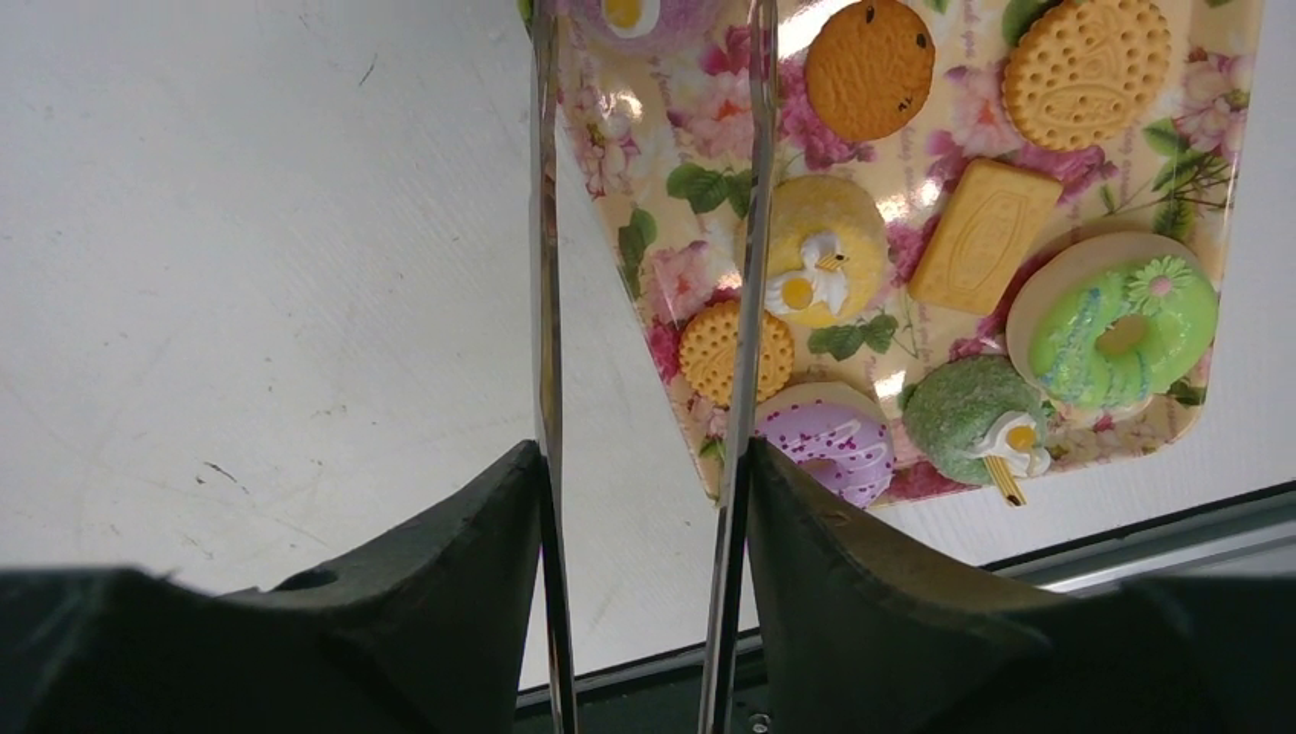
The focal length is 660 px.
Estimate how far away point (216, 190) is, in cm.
26.2
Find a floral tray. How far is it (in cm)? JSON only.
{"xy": [654, 107], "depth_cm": 23.3}
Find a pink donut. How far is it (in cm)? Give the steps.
Location: (821, 421)
Endpoints: (781, 393), (892, 477)
Apparent size = √((892 - 781)² + (477 - 393)²) = 139 px
Physical size ≈ 5.9 cm
Distance from the camera = focal length × physical size / apparent size = 660 × 5.9 / 139 = 28.0 cm
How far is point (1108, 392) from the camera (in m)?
0.248
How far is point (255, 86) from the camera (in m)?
0.239
